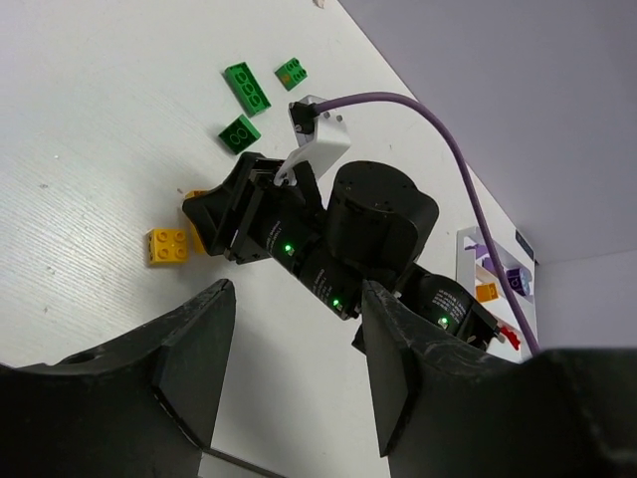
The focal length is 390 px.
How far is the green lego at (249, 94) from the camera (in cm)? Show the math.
True size ≈ 6.4 cm
Edges: (232, 65), (260, 111)
Size in pixels = √((260 - 232)² + (111 - 65)²) = 54 px
Distance from the camera = focal length · true size / size in pixels = 390 · 6.4 / 54 = 46.2 cm
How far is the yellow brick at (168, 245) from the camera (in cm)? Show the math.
True size ≈ 3.4 cm
Edges: (150, 246), (186, 245)
Size in pixels = √((186 - 150)² + (246 - 245)²) = 36 px
Distance from the camera = focal length · true size / size in pixels = 390 · 3.4 / 36 = 36.8 cm
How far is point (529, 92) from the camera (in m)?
0.704
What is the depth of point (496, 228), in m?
0.908
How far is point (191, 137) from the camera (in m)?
0.434
